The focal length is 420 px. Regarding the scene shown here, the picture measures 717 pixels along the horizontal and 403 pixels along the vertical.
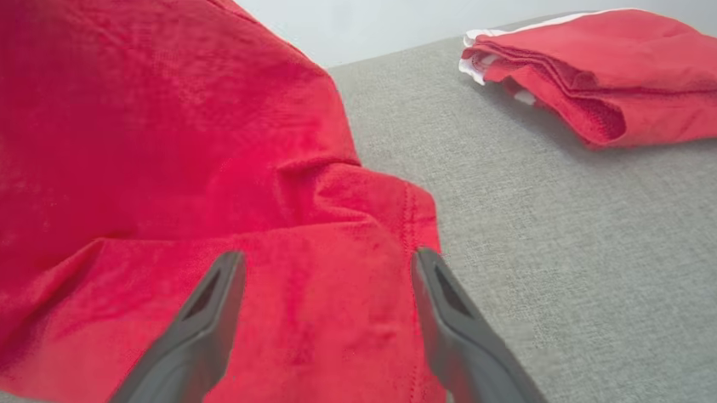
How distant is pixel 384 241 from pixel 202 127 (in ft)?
0.39

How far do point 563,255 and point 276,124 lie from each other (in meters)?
0.16

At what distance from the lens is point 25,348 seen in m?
0.20

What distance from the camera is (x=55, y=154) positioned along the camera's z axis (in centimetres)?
20.6

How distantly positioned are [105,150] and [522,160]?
0.23 metres

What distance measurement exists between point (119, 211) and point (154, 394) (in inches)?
7.56

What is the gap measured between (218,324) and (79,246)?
0.600 feet

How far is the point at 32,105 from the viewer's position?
19.4 centimetres

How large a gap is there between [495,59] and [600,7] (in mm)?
424

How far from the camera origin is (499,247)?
0.21m

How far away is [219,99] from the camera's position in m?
0.22

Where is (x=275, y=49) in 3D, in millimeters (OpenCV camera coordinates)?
(-43, -78, 223)

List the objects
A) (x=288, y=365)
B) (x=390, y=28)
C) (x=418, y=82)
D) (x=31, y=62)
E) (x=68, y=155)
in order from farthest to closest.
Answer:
(x=390, y=28) → (x=418, y=82) → (x=68, y=155) → (x=31, y=62) → (x=288, y=365)

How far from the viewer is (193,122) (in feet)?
0.74

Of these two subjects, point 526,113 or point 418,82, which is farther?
point 418,82

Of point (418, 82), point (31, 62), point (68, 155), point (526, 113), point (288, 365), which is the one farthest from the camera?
point (418, 82)

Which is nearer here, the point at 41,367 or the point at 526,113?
the point at 41,367

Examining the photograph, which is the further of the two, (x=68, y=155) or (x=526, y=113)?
(x=526, y=113)

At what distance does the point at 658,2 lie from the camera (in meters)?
0.61

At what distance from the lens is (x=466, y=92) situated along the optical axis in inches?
13.01

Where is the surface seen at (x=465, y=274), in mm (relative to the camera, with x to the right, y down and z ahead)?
(52, 35, 197)

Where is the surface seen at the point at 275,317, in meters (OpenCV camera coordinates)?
(-0.036, 0.051, 0.177)

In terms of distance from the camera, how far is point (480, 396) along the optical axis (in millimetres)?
68
